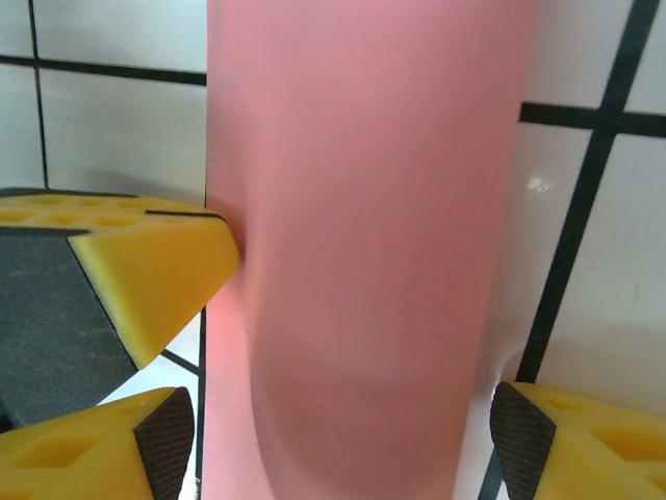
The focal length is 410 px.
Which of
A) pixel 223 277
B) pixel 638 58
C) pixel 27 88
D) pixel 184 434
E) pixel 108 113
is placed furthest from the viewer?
pixel 27 88

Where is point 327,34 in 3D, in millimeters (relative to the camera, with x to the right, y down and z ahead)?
(-1, -53, 99)

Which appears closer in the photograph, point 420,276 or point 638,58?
point 638,58

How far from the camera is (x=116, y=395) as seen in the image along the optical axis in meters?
0.186

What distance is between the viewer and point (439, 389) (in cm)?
10.3

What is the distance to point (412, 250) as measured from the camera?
99mm

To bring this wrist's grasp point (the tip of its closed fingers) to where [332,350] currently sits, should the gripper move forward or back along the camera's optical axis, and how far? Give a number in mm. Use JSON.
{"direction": "forward", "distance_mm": 24}

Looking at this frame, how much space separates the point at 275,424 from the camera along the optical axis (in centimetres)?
13.5

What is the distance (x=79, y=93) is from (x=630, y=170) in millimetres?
176

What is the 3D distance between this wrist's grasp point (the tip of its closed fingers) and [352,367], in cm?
2.2

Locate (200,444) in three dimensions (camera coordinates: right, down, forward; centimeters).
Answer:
(-5.2, 7.4, 15.9)

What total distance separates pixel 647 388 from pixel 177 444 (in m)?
0.096

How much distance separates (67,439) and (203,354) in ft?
0.252

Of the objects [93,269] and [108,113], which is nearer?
[93,269]

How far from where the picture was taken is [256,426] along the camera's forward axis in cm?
14.1

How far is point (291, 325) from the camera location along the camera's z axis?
12.2cm

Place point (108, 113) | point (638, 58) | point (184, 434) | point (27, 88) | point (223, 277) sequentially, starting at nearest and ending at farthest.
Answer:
1. point (638, 58)
2. point (184, 434)
3. point (223, 277)
4. point (108, 113)
5. point (27, 88)

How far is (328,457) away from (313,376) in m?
0.027

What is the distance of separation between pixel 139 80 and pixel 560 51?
124 millimetres

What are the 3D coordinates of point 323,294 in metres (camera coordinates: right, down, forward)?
(-0.003, 0.011, 0.114)

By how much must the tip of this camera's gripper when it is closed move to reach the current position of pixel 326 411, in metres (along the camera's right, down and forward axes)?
(-0.004, 0.013, 0.029)

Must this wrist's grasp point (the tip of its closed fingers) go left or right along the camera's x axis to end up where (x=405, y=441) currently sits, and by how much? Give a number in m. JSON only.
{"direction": "right", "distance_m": 0.018}

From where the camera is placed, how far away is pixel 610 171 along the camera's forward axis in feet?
0.250

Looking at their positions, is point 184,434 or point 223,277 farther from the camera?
point 223,277

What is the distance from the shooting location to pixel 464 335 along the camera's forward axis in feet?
0.317

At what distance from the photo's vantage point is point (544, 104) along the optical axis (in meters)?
0.079

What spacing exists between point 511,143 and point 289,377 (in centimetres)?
9.0
